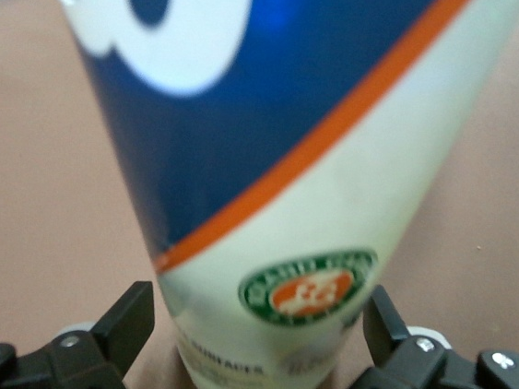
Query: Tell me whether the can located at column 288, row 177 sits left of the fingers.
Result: no
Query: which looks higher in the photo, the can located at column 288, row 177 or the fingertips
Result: the can located at column 288, row 177
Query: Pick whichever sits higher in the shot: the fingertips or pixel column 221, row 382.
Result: the fingertips
